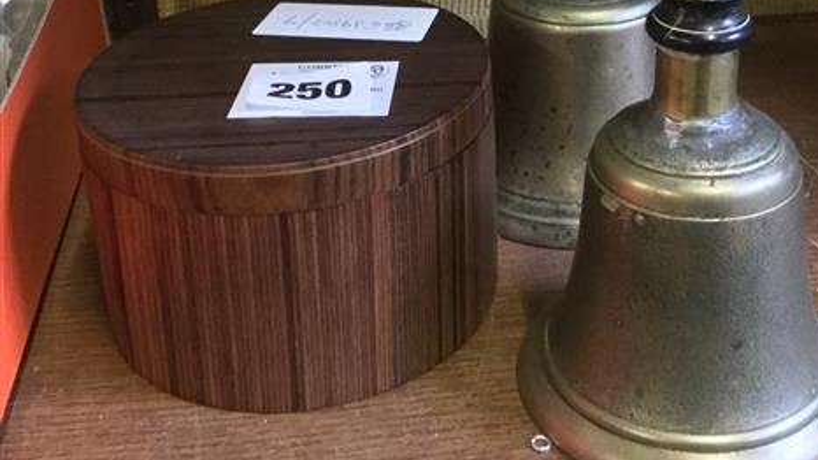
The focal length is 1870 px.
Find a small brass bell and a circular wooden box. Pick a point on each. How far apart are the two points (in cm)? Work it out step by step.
Small brass bell: at (694, 178), depth ≈ 56.0 cm
Circular wooden box: at (288, 213), depth ≈ 58.3 cm
Difference across the image ≈ 12.5 cm
Depth difference = 58.3 − 56.0 = 2.3 cm
Total distance = √(difference across the image² + depth difference²) = √(12.5² + 2.3²) = 12.7 cm
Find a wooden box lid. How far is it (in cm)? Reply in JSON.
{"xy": [271, 157], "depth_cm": 58.4}
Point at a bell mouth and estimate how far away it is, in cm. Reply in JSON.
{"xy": [681, 448], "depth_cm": 57.6}
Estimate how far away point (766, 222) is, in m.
0.564
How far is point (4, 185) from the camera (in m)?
0.629
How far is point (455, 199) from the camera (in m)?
0.620
